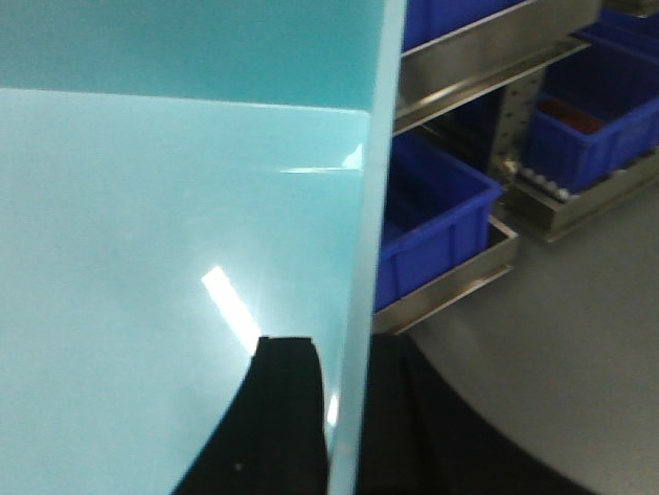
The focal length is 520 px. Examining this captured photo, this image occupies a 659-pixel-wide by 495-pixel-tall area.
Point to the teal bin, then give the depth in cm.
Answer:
(154,206), 21.4 cm

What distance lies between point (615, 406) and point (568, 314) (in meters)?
0.232

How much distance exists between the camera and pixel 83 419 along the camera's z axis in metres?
0.186

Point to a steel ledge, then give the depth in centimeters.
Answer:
[456,285], 117.2 centimeters

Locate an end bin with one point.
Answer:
[435, 221]

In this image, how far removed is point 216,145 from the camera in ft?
0.723

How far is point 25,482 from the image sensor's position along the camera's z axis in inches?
6.95

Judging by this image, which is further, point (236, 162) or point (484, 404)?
point (484, 404)

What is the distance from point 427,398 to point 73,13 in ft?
0.699

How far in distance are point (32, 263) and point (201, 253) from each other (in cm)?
6.8

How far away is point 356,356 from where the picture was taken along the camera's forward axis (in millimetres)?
102

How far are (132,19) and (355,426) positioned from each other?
0.195 m

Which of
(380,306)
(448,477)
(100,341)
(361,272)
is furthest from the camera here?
(380,306)

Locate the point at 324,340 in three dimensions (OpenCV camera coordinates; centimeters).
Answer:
(-0.2, 3.5, 19.4)

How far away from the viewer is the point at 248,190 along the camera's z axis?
21.6 cm

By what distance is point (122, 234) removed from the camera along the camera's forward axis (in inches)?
8.37

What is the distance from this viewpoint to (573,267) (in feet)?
4.474

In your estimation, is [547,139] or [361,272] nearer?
[361,272]

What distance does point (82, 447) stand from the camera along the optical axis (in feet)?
0.599

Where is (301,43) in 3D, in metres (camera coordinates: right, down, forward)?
(-0.012, -0.086, 0.216)
